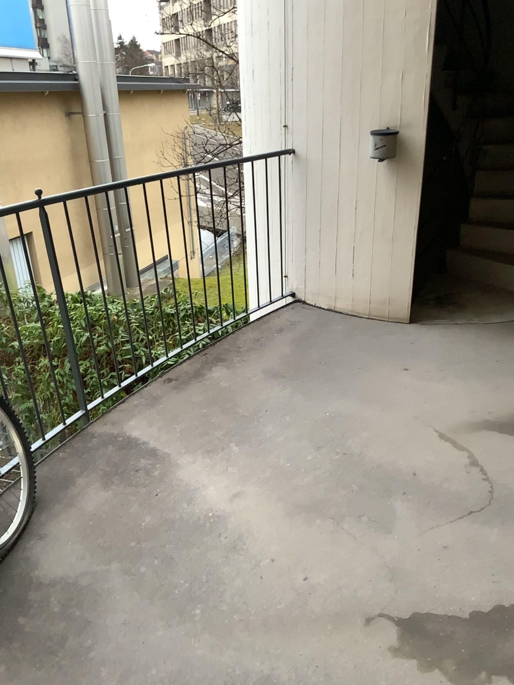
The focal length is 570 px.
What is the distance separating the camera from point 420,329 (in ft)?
11.6

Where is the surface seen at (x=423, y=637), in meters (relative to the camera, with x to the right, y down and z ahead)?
(0.45, 0.82, 1.54)

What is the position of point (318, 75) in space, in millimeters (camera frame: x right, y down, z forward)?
(370, -1538, 3359)

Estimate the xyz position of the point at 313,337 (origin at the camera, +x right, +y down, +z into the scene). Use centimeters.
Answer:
(35, 1, 344)

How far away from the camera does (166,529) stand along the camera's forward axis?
194 cm

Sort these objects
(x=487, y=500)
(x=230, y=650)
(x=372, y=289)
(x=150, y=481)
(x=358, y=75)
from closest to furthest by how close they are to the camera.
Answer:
(x=230, y=650) → (x=487, y=500) → (x=150, y=481) → (x=358, y=75) → (x=372, y=289)

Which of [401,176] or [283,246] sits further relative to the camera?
[283,246]

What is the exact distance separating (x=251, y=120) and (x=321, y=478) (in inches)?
107

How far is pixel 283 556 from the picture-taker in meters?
1.82

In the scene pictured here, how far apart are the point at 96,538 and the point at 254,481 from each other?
0.61 meters

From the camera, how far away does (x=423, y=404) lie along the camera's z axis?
8.84ft

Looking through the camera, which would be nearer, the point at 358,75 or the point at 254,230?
the point at 358,75

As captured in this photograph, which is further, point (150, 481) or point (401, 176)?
point (401, 176)

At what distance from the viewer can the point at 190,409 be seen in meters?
2.69

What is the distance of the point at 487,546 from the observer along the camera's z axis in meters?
1.84

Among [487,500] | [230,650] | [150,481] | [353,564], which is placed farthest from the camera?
[150,481]

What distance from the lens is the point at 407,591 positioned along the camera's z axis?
66.3 inches

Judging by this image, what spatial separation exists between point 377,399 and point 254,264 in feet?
5.93

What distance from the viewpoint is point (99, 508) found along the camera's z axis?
2.05 meters

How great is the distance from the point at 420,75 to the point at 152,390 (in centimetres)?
224

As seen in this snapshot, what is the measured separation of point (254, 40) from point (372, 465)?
2913 mm

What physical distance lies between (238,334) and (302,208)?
37.7 inches

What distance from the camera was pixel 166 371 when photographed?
3.03 meters
